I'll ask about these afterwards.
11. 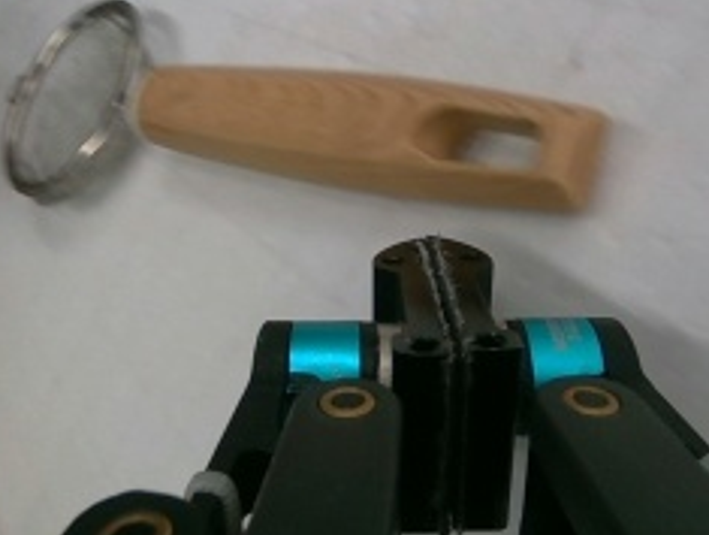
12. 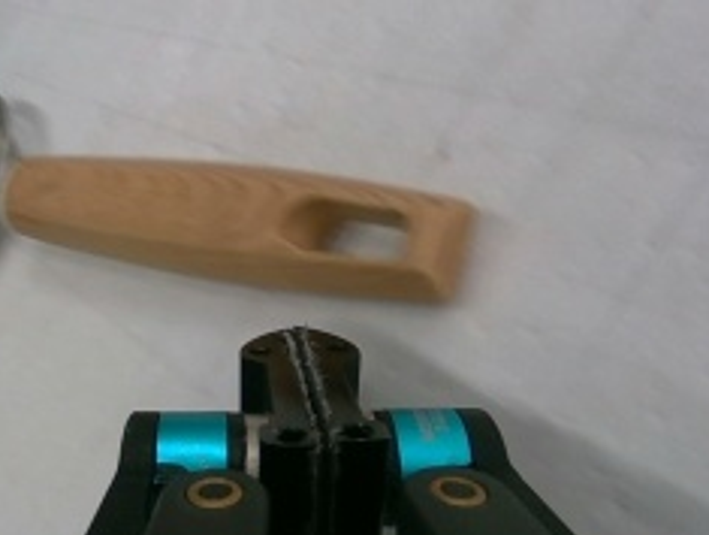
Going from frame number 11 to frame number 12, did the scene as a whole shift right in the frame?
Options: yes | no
no
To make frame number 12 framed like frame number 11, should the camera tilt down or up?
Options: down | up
down
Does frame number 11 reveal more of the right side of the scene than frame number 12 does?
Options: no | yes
no
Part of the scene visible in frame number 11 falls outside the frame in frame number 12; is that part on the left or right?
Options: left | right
left
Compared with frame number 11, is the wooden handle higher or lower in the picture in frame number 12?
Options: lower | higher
lower
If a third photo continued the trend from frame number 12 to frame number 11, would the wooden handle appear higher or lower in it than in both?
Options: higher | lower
higher
